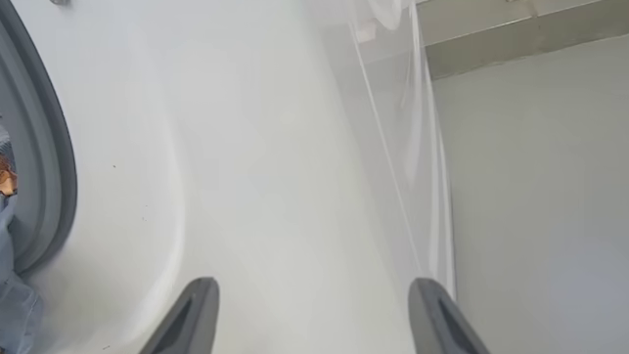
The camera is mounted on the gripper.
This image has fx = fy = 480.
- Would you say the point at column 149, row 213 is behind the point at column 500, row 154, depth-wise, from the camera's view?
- no
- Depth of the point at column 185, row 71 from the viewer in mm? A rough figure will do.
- 164 mm
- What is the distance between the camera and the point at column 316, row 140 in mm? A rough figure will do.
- 169 mm
